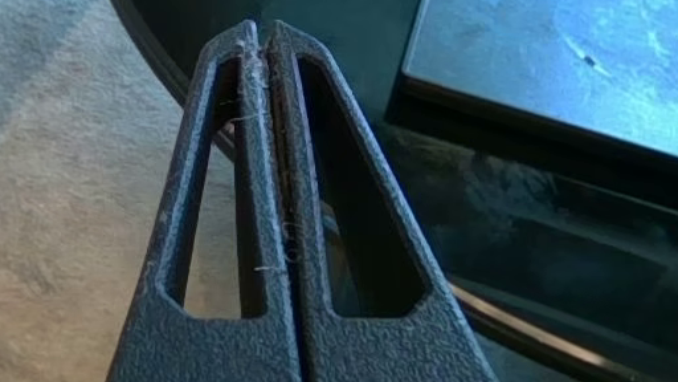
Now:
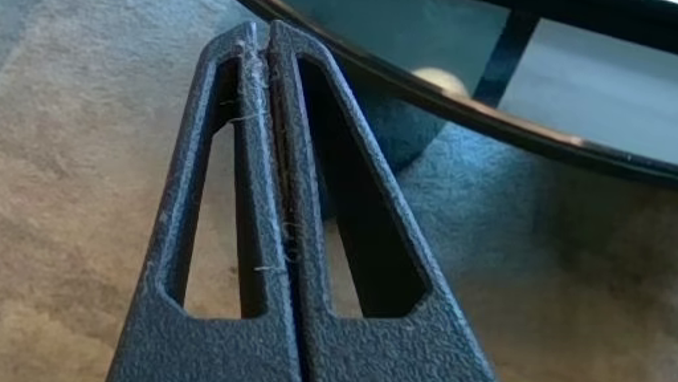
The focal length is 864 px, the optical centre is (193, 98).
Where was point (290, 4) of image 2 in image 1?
hidden
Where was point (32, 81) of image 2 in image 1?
[17, 173]
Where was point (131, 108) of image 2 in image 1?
[125, 205]
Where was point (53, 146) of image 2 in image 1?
[38, 252]
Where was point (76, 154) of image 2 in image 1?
[63, 262]
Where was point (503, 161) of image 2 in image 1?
hidden
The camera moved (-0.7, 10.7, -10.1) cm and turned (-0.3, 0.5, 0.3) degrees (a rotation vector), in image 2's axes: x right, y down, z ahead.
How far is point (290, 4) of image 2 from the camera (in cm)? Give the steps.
Same point in image 1: hidden, so can't triangulate
Depth by eye ≈ 57.4 cm
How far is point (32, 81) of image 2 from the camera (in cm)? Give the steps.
Same point in image 1: (17, 173)
Lens distortion: small
Without the rotation = (17, 173) rotated by (0.3, -0.5, -0.3) degrees = (10, 170)
Disparity in y = 170 - 81 = 89 px
Pixels from centre = 170 - 98 = 72 px
Depth = (focal length * move down - pixels from centre * move ahead) / disparity = (864 * 10.7 - 72 * (-10.1)) / 89 = (9244.8 - (-727.2)) / 89 = 9972 / 89 = 112.0 cm
